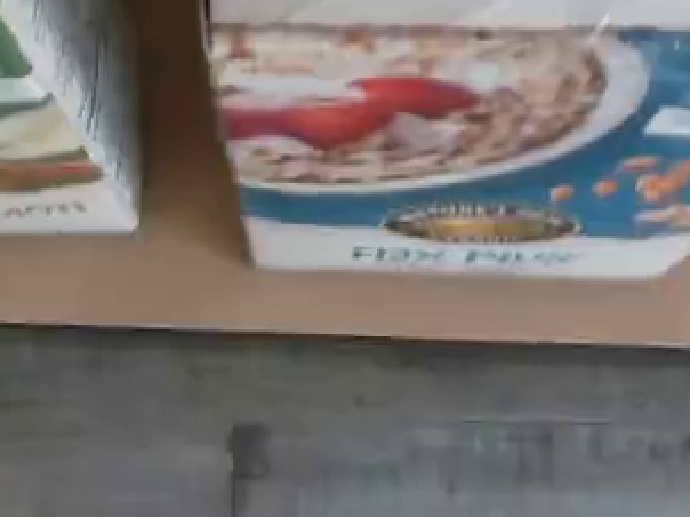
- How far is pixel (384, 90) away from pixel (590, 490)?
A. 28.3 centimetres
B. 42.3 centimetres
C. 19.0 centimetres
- A
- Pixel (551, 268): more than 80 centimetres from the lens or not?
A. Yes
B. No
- B
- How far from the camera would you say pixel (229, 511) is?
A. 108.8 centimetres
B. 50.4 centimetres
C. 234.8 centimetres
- B
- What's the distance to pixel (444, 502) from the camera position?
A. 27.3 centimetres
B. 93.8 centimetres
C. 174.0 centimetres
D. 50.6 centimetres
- D
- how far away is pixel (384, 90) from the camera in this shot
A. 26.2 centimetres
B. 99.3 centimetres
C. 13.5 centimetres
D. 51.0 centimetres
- A
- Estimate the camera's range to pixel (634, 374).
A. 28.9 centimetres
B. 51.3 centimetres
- B
